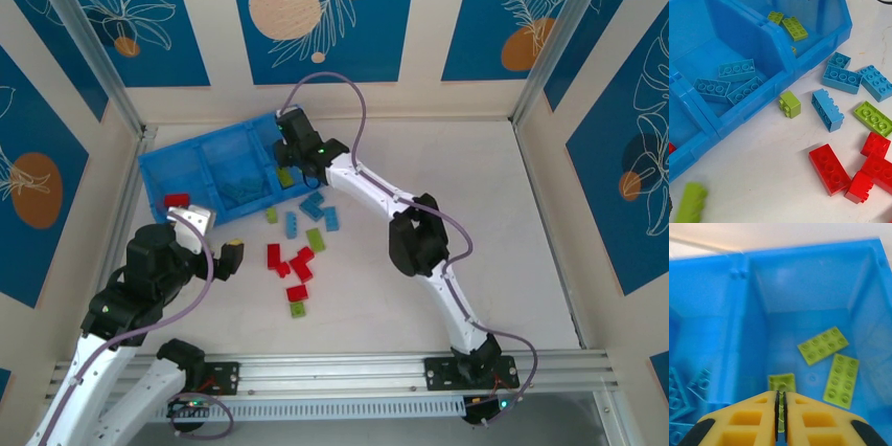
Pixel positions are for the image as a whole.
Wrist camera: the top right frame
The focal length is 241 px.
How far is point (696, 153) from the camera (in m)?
0.325
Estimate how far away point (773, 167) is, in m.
0.351
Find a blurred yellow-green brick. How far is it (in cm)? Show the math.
Location: (690, 209)
Endpoints: (678, 206), (701, 213)
Size in the image = √((701 − 678)² + (213 − 206)²) = 24 px
True size ≈ 3.1 cm
Distance = focal length × true size / size in the image = 241 × 3.1 / 24 = 31.1 cm
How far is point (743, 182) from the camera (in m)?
0.340
